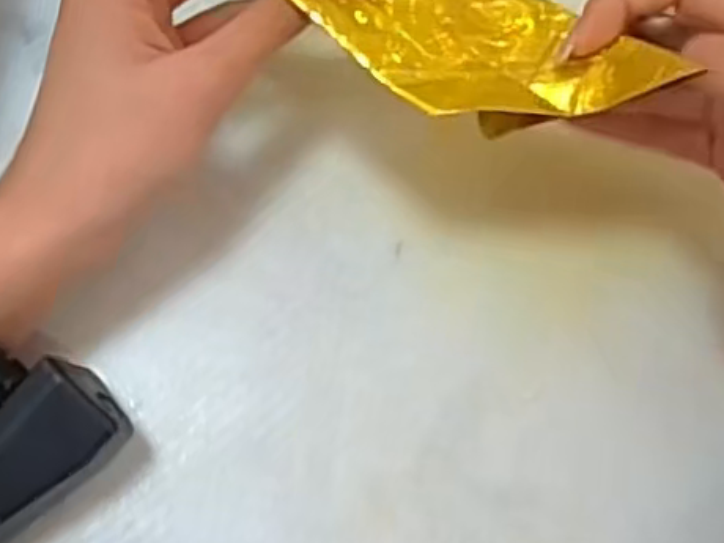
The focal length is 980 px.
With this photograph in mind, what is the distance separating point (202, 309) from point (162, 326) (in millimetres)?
15

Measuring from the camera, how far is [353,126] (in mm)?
360

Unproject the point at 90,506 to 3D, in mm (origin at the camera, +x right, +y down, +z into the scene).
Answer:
(-88, 74, 321)

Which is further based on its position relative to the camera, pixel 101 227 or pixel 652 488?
pixel 652 488

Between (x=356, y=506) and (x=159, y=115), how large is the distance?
140 millimetres

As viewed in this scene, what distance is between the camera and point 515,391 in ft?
1.124

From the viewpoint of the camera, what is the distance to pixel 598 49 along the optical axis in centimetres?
28.7

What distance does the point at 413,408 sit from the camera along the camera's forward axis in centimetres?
33.7

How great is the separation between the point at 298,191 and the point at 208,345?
63 mm

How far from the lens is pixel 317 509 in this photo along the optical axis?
0.324 m

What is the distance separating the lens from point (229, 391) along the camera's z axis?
0.333m

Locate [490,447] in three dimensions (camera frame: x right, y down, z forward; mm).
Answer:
(41, 56, 336)

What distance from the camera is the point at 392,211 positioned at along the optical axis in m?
0.352

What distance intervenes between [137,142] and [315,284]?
0.092 m

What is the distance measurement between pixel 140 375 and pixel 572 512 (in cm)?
14.7

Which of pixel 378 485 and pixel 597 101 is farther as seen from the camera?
pixel 378 485

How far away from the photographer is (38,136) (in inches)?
11.13

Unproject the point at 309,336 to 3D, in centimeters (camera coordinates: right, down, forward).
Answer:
(-1.9, 2.1, 33.9)

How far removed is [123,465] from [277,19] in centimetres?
15.2

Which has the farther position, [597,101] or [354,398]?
[354,398]

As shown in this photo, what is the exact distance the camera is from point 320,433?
1.084 ft
